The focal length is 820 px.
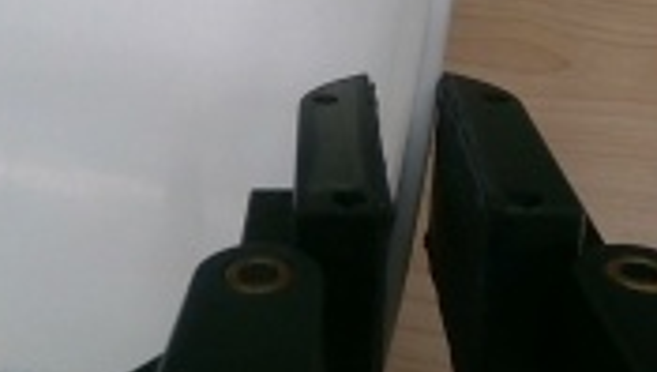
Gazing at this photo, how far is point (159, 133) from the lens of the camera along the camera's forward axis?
20.7 centimetres

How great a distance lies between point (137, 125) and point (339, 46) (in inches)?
2.25

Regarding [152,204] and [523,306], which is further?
[152,204]

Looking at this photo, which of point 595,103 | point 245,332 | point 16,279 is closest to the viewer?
point 245,332

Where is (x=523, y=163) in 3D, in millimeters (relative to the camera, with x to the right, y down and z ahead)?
(20, -2, 84)

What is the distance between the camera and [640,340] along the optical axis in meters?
0.065

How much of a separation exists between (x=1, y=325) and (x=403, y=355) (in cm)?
9.1

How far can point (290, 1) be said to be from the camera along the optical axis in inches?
8.78

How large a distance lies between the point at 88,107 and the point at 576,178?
12.5 centimetres

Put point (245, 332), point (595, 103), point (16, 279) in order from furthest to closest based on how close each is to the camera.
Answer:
point (595, 103) → point (16, 279) → point (245, 332)

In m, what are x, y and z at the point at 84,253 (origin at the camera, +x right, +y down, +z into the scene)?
(-0.058, 0.016, 0.194)

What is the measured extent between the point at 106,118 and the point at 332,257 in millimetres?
144

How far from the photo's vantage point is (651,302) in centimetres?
6.9

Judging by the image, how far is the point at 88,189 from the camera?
0.658 ft

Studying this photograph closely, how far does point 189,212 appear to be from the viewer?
199 mm

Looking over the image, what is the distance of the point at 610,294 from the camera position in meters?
0.070

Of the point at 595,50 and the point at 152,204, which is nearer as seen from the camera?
the point at 152,204

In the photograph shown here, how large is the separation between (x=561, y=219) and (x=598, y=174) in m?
0.136

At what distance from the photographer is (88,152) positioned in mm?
205

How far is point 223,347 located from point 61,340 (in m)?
0.134

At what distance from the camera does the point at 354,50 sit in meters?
0.217

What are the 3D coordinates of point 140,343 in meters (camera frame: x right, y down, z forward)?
(-0.042, 0.035, 0.186)

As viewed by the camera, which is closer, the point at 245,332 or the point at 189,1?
the point at 245,332
